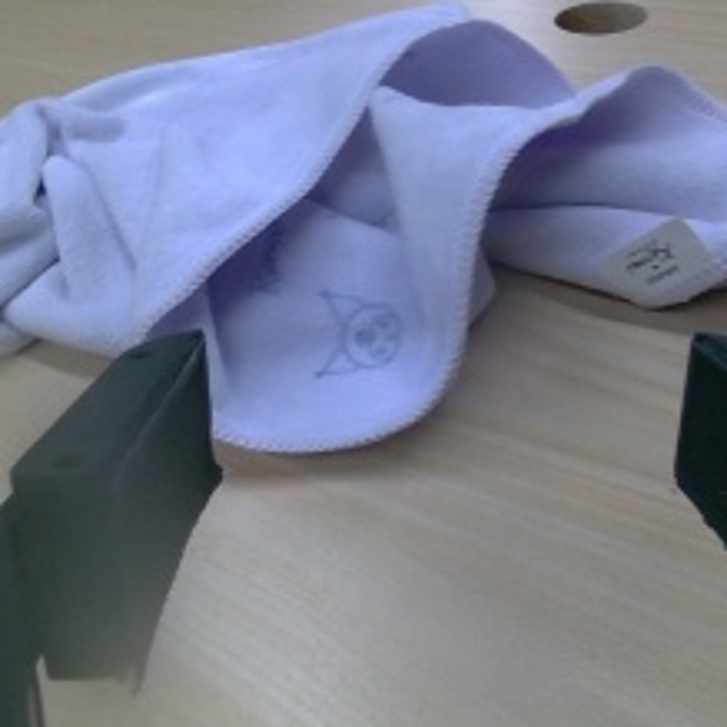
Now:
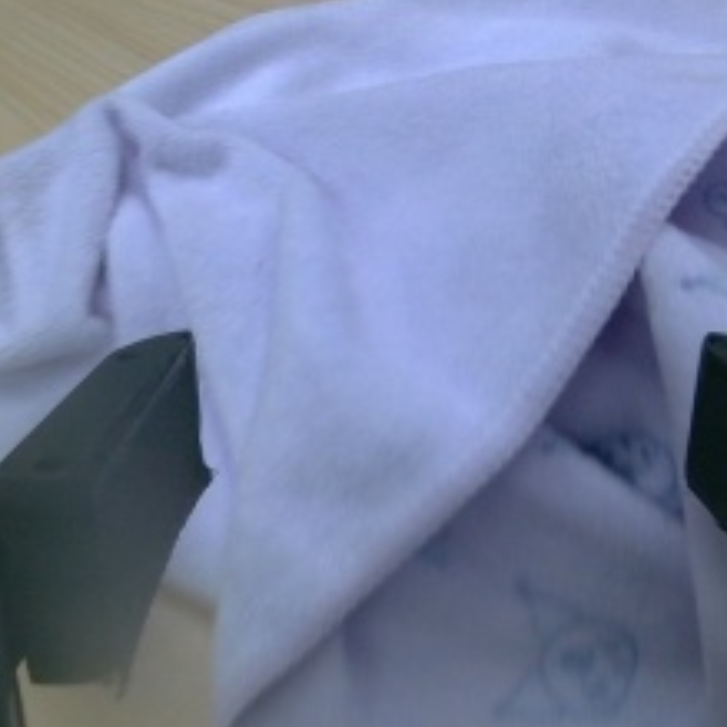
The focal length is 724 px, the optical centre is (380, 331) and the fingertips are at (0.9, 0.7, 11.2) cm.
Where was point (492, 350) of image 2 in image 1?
[298, 160]
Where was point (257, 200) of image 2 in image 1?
[146, 141]
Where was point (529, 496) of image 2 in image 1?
[322, 241]
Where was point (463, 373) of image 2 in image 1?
[282, 172]
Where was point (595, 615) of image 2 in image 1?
[372, 303]
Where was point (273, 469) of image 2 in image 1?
[164, 221]
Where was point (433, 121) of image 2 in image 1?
[261, 90]
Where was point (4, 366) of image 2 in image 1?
out of view
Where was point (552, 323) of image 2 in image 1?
[322, 139]
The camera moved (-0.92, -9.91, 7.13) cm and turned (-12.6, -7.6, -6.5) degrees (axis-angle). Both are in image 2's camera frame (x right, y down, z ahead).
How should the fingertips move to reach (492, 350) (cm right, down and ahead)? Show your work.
In image 1: (298, 160)
Lens distortion: small
Corrected for the turn = (298, 160) rotated by (12.6, 7.6, 6.5) degrees = (423, -22)
Disparity in y = -22 - 350 = -372 px
Pixels from centre = -22 - 331 = -353 px
Depth = (focal length * move down - pixels from centre * move ahead) / disparity = (724 * (-9.91) - (-353) * 7.13) / (-372) = (-7174.84 - (-2516.89)) / (-372) = -4657.95 / (-372) = 12.5 cm
Right of the camera = (x - centre x) * depth / focal length = (492 - 380) * 12.5 / 724 = 1.9 cm
Down from the camera = (y - centre y) * depth / focal length = (350 - 331) * 12.5 / 724 = 0.3 cm
From the fingertips = (right, down, depth) - fingertips = (1.9, 0.3, 12.5) - (0.9, 0.7, 11.2) = (1.0, -0.4, 1.3) cm
Would the fingertips close on that exact spot? maybe
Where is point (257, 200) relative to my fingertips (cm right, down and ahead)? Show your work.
In image 1: (146, 141)
Lens distortion: small
Corrected for the turn = (146, 141) rotated by (12.6, 7.6, 6.5) degrees = (266, -55)
Disparity in y = -55 - 200 = -255 px
Pixels from centre = -55 - 331 = -386 px
Depth = (focal length * move down - pixels from centre * move ahead) / disparity = (724 * (-9.91) - (-386) * 7.13) / (-255) = (-7174.84 - (-2752.18)) / (-255) = -4422.66 / (-255) = 17.3 cm
Right of the camera = (x - centre x) * depth / focal length = (257 - 380) * 17.3 / 724 = -2.9 cm
Down from the camera = (y - centre y) * depth / focal length = (200 - 331) * 17.3 / 724 = -3.1 cm
From the fingertips = (right, down, depth) - fingertips = (-2.9, -3.1, 17.3) - (0.9, 0.7, 11.2) = (-3.8, -3.8, 6.1) cm
Would the fingertips close on that exact spot? no
